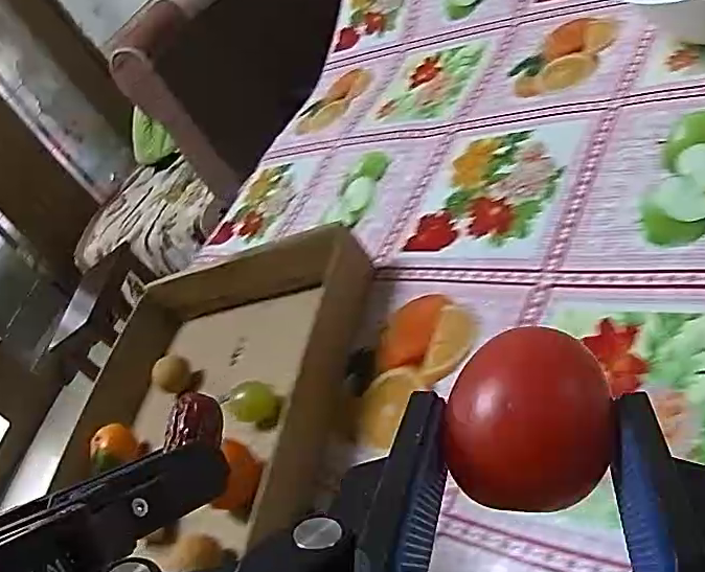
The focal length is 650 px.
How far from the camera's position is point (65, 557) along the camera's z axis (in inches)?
4.84

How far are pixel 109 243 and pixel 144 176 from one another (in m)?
0.462

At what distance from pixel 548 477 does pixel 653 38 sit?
34.9 centimetres

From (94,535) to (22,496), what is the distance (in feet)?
10.215

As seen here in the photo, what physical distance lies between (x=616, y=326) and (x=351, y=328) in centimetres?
14.7

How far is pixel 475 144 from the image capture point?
15.63 inches

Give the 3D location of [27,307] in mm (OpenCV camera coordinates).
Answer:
(-1690, 132, 3016)

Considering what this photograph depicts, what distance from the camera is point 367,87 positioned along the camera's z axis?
56.7 centimetres

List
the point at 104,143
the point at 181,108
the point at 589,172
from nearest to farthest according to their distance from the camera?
the point at 589,172, the point at 181,108, the point at 104,143

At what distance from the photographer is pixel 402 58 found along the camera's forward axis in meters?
0.555

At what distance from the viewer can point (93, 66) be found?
3.241 m

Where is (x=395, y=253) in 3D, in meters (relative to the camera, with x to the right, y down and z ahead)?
(0.026, -0.019, 0.380)

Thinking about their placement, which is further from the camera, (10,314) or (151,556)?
(10,314)

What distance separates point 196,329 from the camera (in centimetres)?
46.6

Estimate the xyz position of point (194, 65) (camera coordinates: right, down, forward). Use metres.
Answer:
(-0.391, -0.497, 1.421)

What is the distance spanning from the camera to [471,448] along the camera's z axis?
0.352 ft

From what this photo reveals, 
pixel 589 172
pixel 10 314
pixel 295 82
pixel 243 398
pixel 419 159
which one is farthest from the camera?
pixel 10 314

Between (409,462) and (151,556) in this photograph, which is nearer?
(409,462)

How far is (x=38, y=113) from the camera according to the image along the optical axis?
3.046 metres

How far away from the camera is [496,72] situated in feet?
1.455

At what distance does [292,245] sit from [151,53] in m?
1.162

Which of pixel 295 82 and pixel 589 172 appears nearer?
pixel 589 172

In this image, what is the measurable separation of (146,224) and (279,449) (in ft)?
6.722
